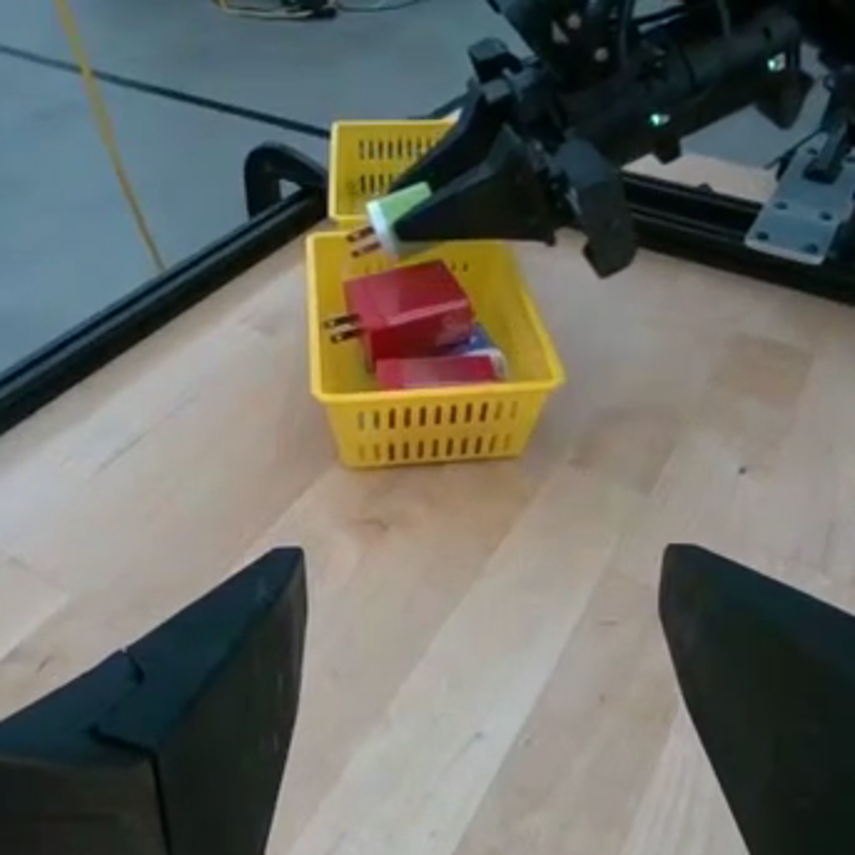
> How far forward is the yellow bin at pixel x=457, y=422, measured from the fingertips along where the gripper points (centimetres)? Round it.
About 25 centimetres
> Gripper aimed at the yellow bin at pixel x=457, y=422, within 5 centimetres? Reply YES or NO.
NO
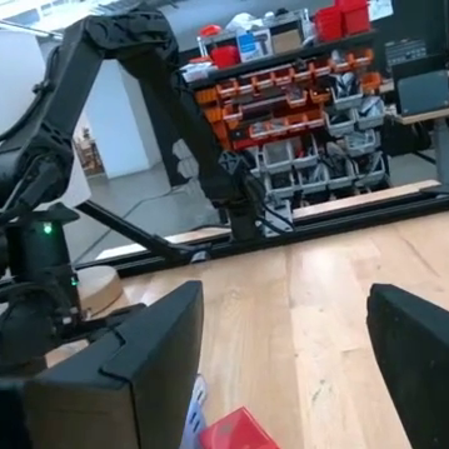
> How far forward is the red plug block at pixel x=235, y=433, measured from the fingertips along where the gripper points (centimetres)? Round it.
About 14 centimetres
